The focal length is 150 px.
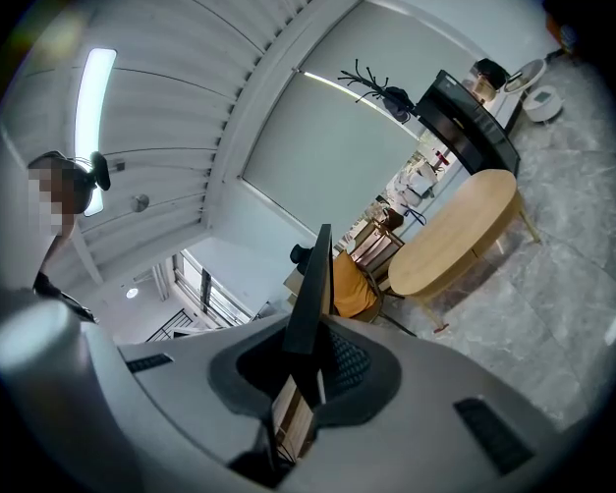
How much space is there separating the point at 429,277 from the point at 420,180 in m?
1.14

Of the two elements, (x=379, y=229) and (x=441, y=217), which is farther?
(x=379, y=229)

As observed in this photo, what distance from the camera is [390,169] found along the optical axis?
143.7 centimetres

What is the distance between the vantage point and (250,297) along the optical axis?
285.8 cm

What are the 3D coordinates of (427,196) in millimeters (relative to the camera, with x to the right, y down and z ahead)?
(1251, -513, 1254)

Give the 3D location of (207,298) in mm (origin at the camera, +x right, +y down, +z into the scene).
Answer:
(-3306, 1717, 4265)

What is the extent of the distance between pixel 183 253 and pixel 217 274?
190.3 cm

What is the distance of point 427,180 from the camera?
1160 millimetres

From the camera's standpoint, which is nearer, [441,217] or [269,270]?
[441,217]

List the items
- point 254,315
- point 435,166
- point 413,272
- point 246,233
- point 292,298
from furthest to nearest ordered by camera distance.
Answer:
point 254,315
point 292,298
point 246,233
point 435,166
point 413,272

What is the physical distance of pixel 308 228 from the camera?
6.843 feet

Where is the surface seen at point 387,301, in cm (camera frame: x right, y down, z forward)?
(87.7, 61.9, 147.9)

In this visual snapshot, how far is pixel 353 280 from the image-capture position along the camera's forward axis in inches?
45.33

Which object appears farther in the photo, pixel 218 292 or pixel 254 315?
pixel 218 292

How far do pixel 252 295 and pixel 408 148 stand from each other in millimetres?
3368

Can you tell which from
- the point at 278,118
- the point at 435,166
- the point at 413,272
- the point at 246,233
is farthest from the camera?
the point at 246,233

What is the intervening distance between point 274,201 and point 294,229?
0.55m

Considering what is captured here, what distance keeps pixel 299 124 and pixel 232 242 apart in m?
2.05

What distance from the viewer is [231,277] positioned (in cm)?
279.8

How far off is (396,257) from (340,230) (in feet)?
3.22

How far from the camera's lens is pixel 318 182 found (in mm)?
1769

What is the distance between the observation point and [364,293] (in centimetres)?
110.1

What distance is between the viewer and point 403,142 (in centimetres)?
126.3
